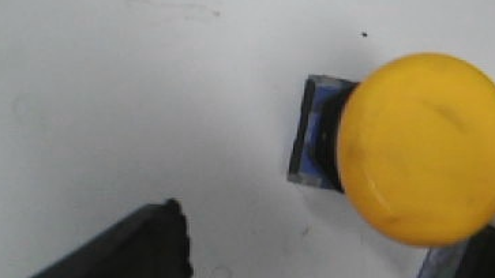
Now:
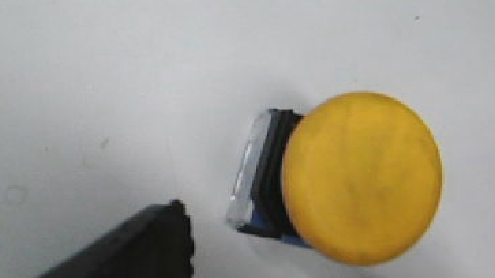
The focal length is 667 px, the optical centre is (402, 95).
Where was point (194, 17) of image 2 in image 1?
hidden
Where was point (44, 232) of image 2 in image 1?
out of view
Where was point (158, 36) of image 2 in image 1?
hidden
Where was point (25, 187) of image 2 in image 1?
[229, 266]
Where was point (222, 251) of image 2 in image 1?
out of view
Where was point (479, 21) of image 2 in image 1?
out of view
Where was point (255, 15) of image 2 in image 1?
hidden
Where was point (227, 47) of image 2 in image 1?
hidden
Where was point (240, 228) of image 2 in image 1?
out of view
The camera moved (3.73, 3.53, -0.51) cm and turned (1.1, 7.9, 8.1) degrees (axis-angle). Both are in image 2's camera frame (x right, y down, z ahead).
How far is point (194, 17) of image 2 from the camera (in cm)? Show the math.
Same point in image 1: hidden, so can't triangulate
Depth ≈ 21.4 cm
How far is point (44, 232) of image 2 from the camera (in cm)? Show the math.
Same point in image 1: out of view, so can't triangulate
Depth ≈ 18.8 cm
